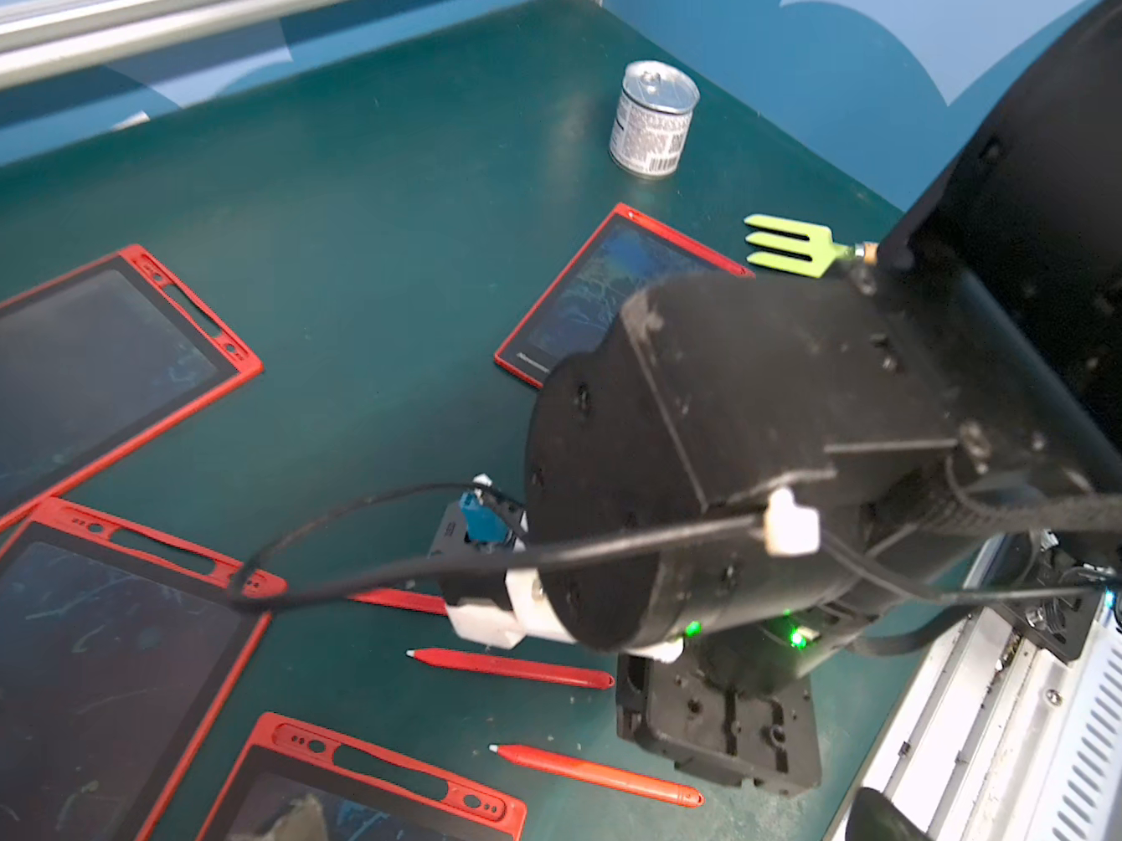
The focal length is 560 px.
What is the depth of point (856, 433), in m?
0.09
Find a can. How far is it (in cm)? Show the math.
Location: (659, 98)
Edges: (617, 107), (687, 130)
Size in the image = sqrt((687 - 617)^2 + (130 - 107)^2) = 74 px
Actual size: about 6.8 cm
Distance from the camera = focal length * actual size / size in the image = 560 * 6.8 / 74 = 51.5 cm
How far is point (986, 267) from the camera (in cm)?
11.2
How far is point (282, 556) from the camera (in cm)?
32.1
